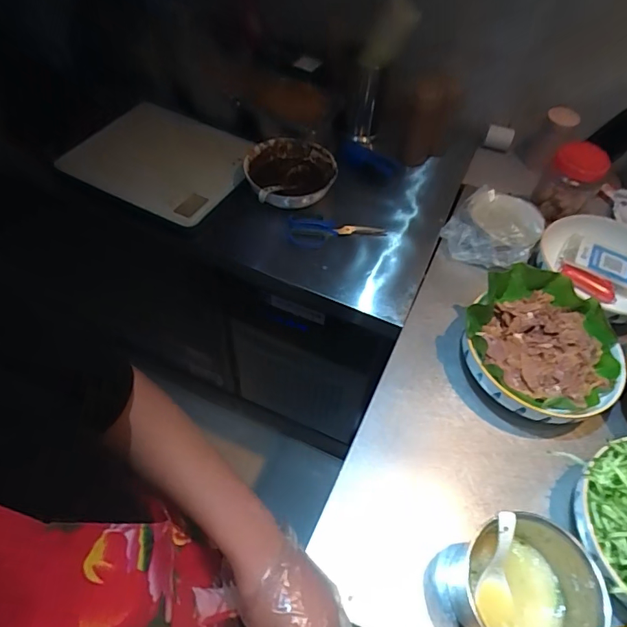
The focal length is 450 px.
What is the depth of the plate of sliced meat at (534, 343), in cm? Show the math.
Edge pixels: (461, 345), (621, 346)
Real size ≈ 24.1 cm
Apparent size = sqrt((621 - 461)^2 + (346 - 345)^2) = 160 px
Depth = focal length * real size / apparent size = 450 * 24.1 / 160 = 67.8 cm
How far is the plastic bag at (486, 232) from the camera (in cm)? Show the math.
Edge pixels: (451, 217), (534, 247)
Real size ≈ 16.4 cm
Apparent size = sqrt((534 - 451)^2 + (247 - 217)^2) = 88 px
Depth = focal length * real size / apparent size = 450 * 16.4 / 88 = 83.9 cm
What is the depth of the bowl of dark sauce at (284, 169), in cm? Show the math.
Edge pixels: (243, 172), (338, 172)
Real size ≈ 18.0 cm
Apparent size = 338 - 243 = 95 px
Depth = focal length * real size / apparent size = 450 * 18.0 / 95 = 85.3 cm
